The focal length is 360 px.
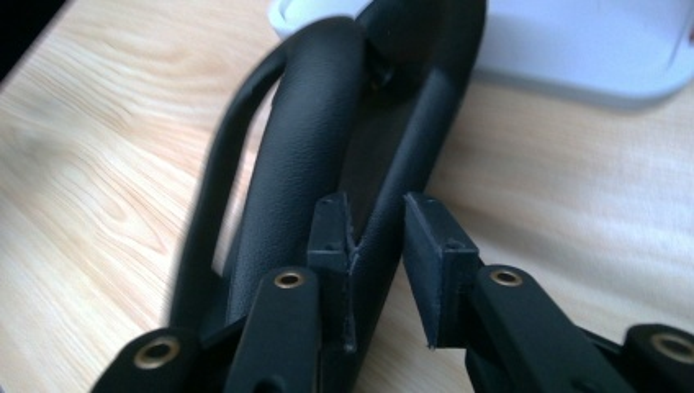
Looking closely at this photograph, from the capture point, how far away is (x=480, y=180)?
0.171 meters

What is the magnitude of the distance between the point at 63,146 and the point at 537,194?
355 millimetres

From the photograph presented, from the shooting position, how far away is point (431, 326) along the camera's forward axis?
77 mm

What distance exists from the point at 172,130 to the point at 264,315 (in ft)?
0.781

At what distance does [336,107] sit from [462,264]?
0.054 m

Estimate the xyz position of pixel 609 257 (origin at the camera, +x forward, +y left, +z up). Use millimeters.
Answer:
(143, -107, -25)

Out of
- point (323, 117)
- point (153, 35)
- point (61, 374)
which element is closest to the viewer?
point (323, 117)

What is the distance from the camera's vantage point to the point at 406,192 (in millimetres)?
100

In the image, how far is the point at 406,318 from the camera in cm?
16.0

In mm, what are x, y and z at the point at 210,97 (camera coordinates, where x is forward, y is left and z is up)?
(257, 99, 72)

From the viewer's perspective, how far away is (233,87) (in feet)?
0.830

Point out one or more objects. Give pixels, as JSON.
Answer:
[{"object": "black slipper", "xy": [328, 148]}]

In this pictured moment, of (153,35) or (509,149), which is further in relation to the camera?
(153,35)

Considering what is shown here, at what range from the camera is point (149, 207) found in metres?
0.238

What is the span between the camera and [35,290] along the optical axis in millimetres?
246

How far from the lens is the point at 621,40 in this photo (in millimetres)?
163

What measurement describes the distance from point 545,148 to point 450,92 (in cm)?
8.6

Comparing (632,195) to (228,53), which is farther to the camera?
(228,53)
